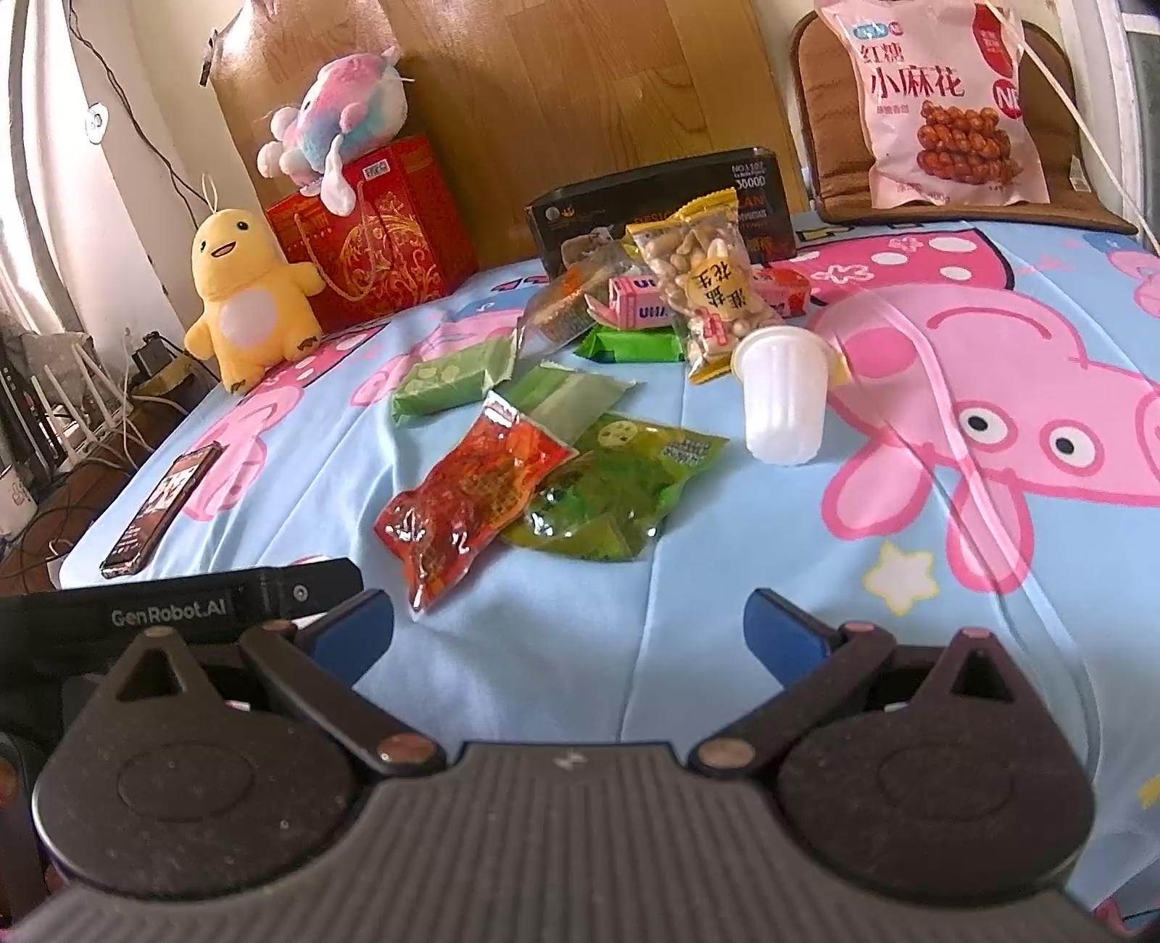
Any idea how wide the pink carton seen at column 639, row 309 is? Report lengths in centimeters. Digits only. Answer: 3.9
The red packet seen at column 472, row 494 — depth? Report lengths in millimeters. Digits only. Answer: 220
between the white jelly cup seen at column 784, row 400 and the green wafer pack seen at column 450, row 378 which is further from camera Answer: green wafer pack
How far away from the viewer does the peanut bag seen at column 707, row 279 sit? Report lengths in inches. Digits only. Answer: 9.5
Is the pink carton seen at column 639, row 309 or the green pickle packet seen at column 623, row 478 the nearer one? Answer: green pickle packet
